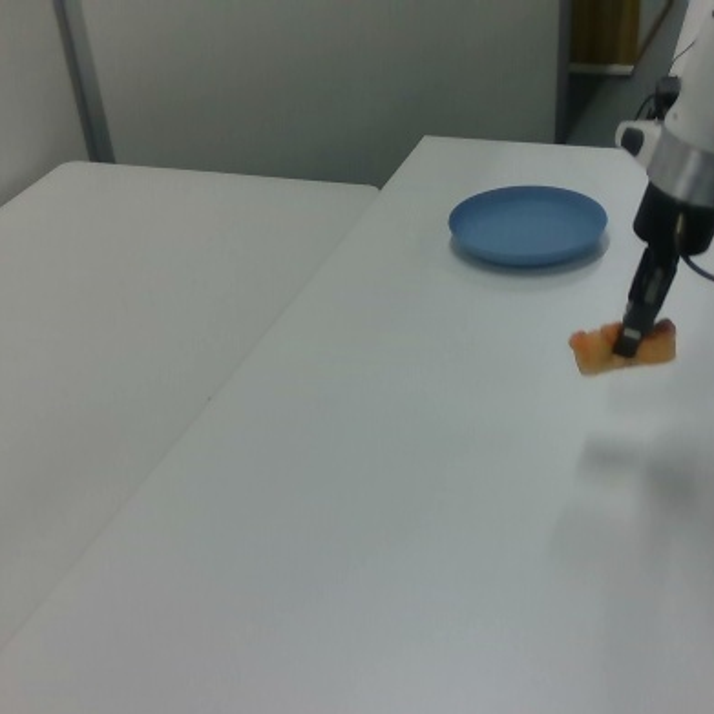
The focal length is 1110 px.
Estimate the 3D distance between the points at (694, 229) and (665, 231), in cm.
2.6
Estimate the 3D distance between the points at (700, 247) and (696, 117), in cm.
12.5
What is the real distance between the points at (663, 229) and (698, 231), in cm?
3.1
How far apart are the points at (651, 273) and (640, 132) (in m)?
0.129
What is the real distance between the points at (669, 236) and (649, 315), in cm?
7.6
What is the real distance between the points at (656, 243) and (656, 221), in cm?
2.1
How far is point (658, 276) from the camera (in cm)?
104.3
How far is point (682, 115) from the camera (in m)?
0.971
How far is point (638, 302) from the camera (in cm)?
104.1
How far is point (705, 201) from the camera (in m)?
0.990
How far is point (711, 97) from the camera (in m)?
0.940
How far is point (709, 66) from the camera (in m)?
0.932
